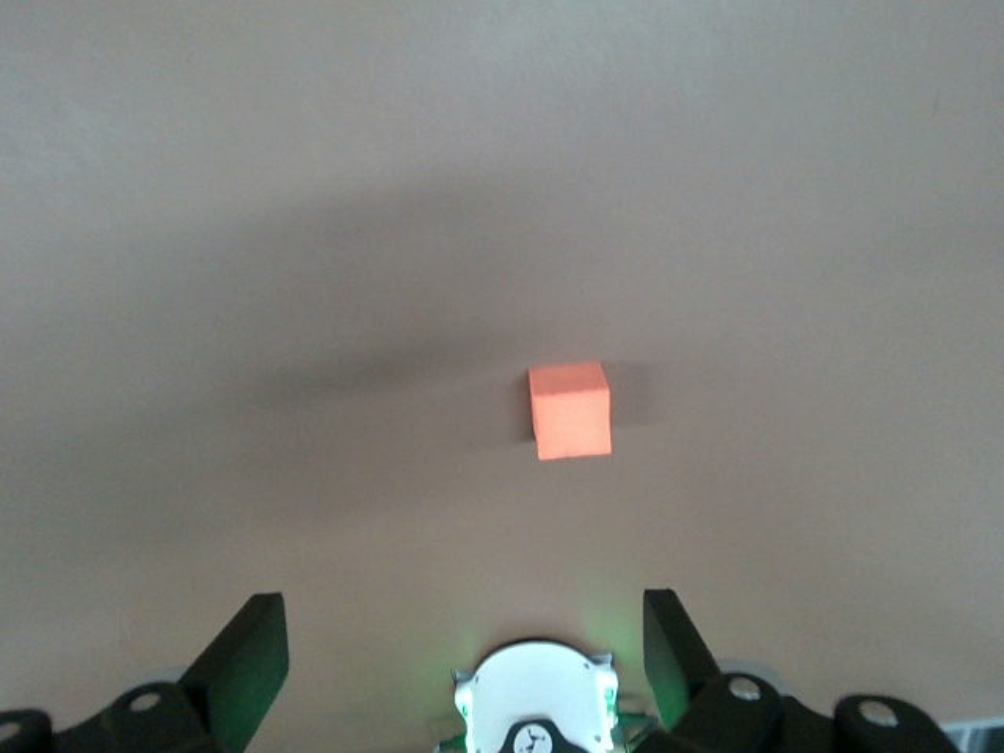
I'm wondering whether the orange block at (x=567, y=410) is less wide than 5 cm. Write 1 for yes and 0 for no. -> 0
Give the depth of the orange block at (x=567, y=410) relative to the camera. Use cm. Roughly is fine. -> 49 cm
